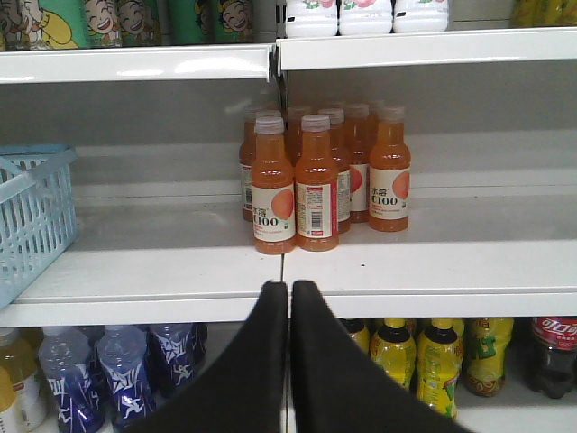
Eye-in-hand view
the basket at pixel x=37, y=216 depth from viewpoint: 608 mm.
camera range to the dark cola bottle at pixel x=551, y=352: 734 mm.
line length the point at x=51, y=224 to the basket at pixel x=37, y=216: 42 mm.
